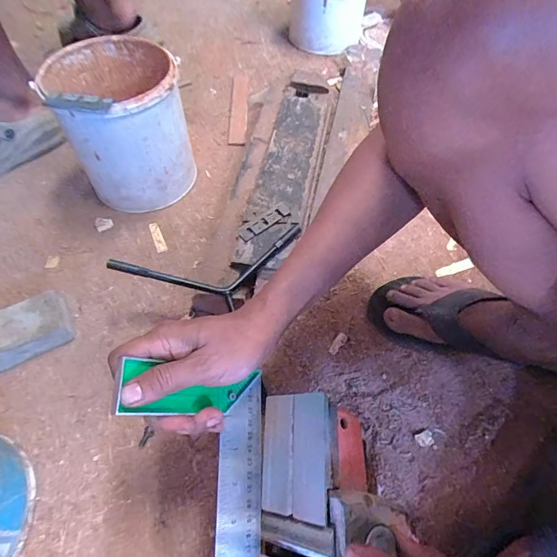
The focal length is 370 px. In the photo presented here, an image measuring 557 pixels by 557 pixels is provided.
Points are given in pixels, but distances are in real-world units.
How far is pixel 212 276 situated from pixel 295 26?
32.10 inches

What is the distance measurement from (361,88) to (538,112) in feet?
2.509

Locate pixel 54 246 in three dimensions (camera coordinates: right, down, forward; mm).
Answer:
(-348, -49, 578)

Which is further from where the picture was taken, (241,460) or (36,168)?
(36,168)

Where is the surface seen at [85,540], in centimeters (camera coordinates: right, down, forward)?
(-19.3, 26.2, 37.2)

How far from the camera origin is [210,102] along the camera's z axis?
79.7 cm

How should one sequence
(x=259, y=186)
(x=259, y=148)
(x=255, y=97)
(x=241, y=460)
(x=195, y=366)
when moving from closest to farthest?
(x=195, y=366), (x=241, y=460), (x=259, y=186), (x=259, y=148), (x=255, y=97)

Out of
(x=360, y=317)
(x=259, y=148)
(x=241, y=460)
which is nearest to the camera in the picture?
(x=241, y=460)

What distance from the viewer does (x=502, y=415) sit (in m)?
0.445

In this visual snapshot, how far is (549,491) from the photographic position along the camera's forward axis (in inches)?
15.71

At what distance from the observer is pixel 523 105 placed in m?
0.146

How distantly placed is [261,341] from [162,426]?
0.093 m

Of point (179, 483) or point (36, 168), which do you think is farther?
point (36, 168)

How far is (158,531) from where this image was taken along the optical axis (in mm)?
377

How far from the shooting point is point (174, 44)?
86.9 cm

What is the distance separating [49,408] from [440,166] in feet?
1.584

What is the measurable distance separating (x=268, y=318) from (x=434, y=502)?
0.937ft

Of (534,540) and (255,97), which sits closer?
(534,540)

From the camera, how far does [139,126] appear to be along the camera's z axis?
1.616 ft

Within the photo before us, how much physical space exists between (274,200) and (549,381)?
0.437 meters

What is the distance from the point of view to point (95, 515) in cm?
38.3

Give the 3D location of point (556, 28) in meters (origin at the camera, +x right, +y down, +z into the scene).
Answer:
(0.094, -0.085, 0.126)

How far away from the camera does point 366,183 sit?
330mm
